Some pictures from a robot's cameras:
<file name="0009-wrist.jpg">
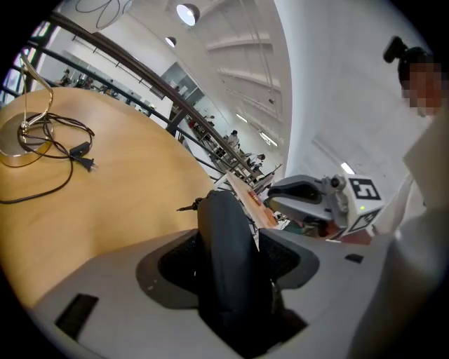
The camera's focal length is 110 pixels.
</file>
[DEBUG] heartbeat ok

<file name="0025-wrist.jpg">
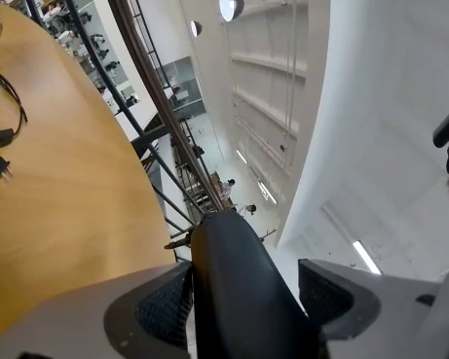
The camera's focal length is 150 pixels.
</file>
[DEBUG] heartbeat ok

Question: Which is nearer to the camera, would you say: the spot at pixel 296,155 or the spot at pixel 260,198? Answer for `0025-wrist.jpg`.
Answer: The spot at pixel 296,155.

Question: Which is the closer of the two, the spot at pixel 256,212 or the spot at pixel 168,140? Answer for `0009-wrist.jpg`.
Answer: The spot at pixel 168,140.

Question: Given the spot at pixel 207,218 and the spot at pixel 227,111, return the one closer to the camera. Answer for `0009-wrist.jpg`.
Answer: The spot at pixel 207,218.

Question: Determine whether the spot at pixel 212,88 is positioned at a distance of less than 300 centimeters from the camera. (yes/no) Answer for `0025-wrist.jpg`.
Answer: No.

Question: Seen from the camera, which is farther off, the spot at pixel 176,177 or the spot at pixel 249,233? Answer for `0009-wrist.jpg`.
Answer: The spot at pixel 176,177.

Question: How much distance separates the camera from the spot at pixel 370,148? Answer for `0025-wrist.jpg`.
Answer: 177 centimeters.

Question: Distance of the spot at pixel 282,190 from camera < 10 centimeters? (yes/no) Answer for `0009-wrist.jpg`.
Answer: No.

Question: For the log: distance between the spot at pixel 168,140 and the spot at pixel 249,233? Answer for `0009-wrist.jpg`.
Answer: 69 centimeters.

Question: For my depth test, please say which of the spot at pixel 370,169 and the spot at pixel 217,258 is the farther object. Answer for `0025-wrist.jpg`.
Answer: The spot at pixel 370,169.

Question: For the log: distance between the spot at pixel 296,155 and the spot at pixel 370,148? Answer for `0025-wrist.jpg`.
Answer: 146 centimeters.

